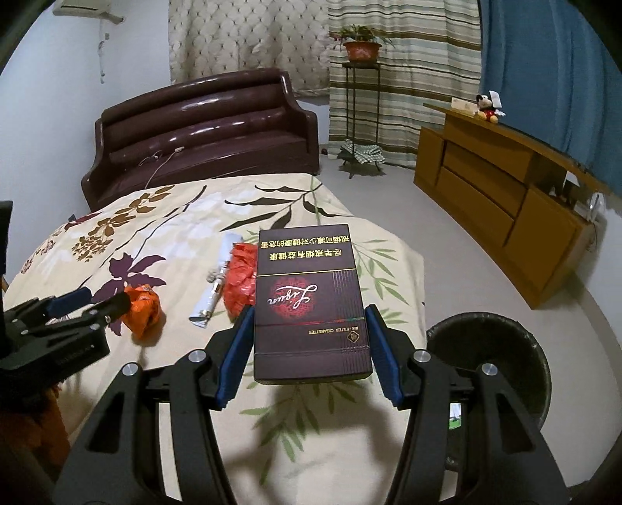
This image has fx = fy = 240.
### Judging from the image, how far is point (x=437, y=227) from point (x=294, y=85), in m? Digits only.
1.85

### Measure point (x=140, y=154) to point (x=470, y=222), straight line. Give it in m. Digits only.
2.47

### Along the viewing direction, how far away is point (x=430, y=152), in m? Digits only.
1.44

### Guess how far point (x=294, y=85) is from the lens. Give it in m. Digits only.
1.93

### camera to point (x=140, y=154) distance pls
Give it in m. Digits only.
1.51

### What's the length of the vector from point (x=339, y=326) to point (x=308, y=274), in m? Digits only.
0.03

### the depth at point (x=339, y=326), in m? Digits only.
0.11

